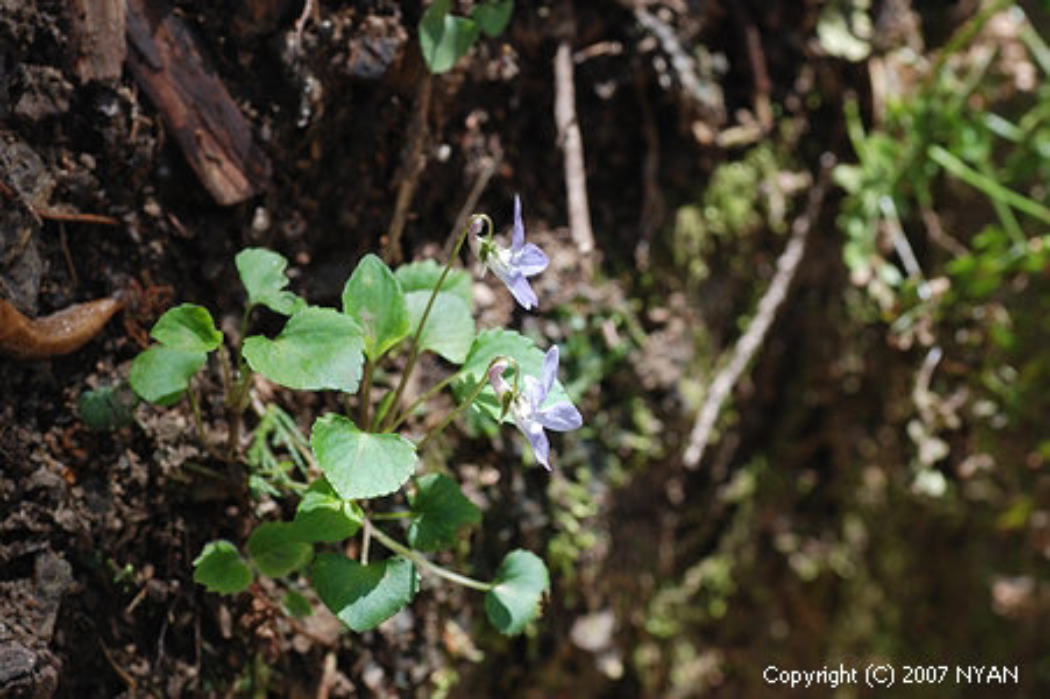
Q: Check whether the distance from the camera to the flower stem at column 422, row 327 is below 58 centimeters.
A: yes
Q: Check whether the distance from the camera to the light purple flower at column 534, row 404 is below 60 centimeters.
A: yes
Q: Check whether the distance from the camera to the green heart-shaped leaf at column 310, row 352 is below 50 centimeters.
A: yes
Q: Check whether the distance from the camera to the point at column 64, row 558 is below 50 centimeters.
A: yes
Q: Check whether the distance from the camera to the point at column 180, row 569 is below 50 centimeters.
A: yes
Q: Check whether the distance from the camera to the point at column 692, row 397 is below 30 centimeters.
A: no
